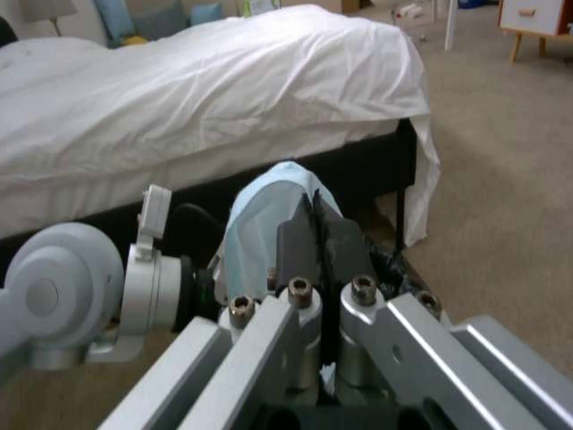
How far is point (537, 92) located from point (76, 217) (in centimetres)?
233.4

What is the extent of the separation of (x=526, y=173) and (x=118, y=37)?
3.740 m

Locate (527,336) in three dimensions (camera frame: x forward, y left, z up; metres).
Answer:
(0.729, -0.608, -0.229)

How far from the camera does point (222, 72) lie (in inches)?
31.27

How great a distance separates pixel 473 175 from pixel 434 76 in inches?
50.32

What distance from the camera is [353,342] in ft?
0.287

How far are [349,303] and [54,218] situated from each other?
3.348ft

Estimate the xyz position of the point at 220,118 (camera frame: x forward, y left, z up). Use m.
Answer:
(0.787, 0.179, 0.195)

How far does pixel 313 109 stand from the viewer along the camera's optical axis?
0.816 metres

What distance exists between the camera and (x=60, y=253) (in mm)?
279

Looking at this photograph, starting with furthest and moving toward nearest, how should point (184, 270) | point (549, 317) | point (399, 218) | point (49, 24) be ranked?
point (49, 24), point (399, 218), point (549, 317), point (184, 270)

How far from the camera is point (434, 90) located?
2.077m

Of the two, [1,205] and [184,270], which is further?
[1,205]

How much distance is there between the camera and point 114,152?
30.78 inches

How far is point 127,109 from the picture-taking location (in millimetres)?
770

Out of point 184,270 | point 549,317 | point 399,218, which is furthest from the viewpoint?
point 399,218

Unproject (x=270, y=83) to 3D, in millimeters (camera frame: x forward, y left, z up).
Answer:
(790, 44, 267)

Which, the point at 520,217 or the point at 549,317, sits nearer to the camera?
the point at 549,317

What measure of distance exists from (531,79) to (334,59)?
1.833 m

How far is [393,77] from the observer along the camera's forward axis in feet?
2.686

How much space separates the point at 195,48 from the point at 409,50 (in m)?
0.747

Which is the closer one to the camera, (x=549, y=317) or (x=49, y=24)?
(x=549, y=317)

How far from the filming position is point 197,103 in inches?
30.51
